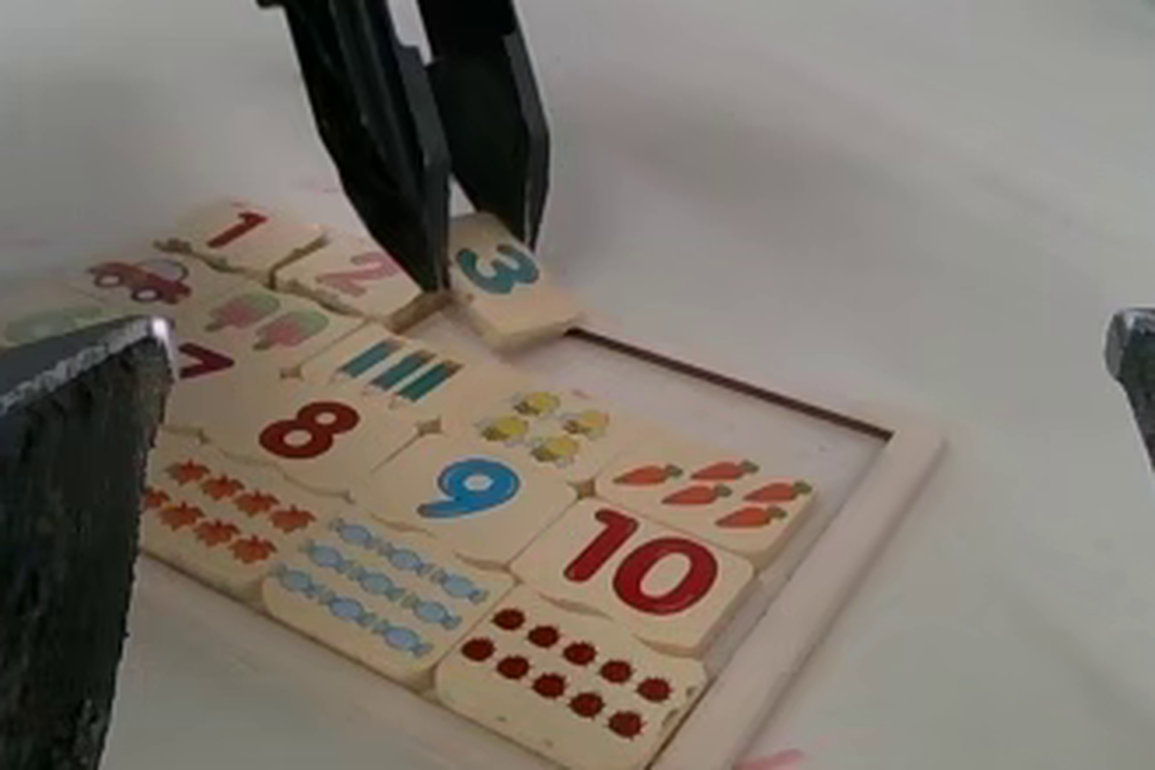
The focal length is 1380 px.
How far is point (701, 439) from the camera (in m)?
0.267
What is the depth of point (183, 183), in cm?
38.8
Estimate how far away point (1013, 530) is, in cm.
25.0
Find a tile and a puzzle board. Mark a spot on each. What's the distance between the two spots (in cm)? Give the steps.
Tile: at (554, 680), depth ≈ 20.8 cm
Puzzle board: at (607, 568), depth ≈ 23.1 cm
Gap in the image plane ≈ 1.5 cm
Depth gap = 23.1 - 20.8 = 2.3 cm
Straight-line distance = √(gap in the image plane² + depth gap²) = √(1.5² + 2.3²) = 2.7 cm
